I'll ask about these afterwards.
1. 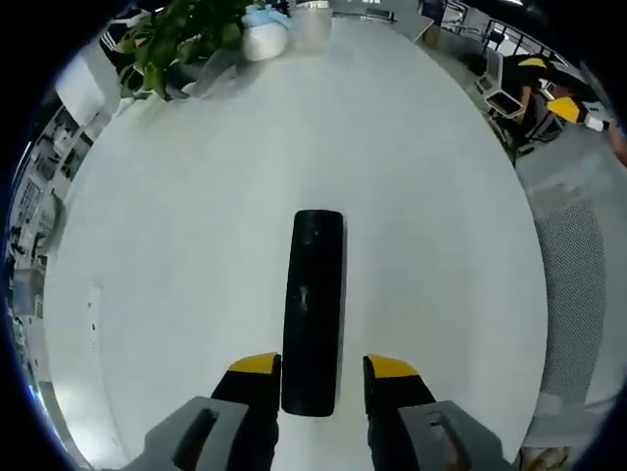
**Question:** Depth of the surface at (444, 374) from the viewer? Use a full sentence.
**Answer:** The image puts the surface at (444, 374) at a depth of 13.3 cm.

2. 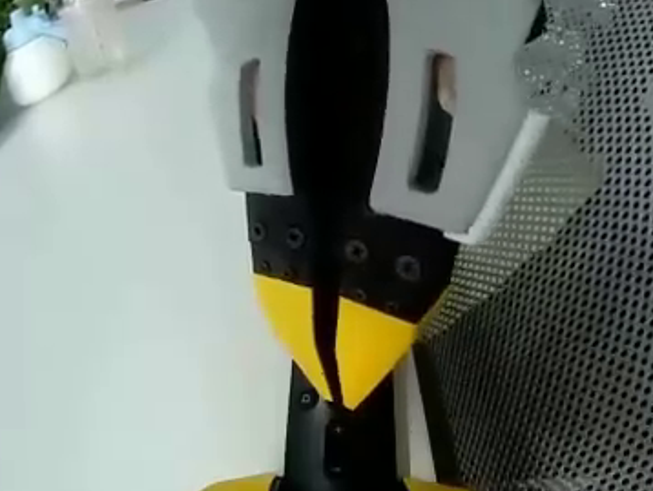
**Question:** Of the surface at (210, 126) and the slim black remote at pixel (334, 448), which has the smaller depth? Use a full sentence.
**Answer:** For the surface at (210, 126) versus the slim black remote at pixel (334, 448), closer to the camera is the slim black remote at pixel (334, 448).

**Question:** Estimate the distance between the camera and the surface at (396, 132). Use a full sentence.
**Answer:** Seen from the camera, the surface at (396, 132) lies at a depth of 7.6 cm.

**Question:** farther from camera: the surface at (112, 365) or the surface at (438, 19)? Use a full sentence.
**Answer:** From the camera's viewpoint, the farther of the surface at (112, 365) and the surface at (438, 19) is the surface at (112, 365).

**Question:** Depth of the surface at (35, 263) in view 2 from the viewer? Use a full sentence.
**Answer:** The depth at the surface at (35, 263) in view 2 is 20.0 cm.

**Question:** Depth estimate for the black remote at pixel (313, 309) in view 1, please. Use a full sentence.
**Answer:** The depth of the black remote at pixel (313, 309) in view 1 is 13.8 cm.

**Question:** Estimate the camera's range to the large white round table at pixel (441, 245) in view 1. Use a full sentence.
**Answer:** By my estimate, the large white round table at pixel (441, 245) in view 1 is 16.7 cm from the camera.

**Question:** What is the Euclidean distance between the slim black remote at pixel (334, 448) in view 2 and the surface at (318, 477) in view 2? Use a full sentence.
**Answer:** The segment joining the slim black remote at pixel (334, 448) in view 2 and the surface at (318, 477) in view 2 has a length of 1.0 cm.

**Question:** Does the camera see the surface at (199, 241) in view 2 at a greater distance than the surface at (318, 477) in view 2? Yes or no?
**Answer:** Yes.

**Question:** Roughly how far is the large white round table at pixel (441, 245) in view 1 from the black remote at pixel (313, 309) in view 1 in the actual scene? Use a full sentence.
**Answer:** The estimated distance from the black remote at pixel (313, 309) in view 1 to the large white round table at pixel (441, 245) in view 1 is 12.5 cm.

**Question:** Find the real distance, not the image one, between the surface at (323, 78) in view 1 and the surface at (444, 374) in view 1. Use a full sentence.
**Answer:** As the crow flies, the surface at (323, 78) in view 1 to the surface at (444, 374) in view 1 is 41.8 cm.

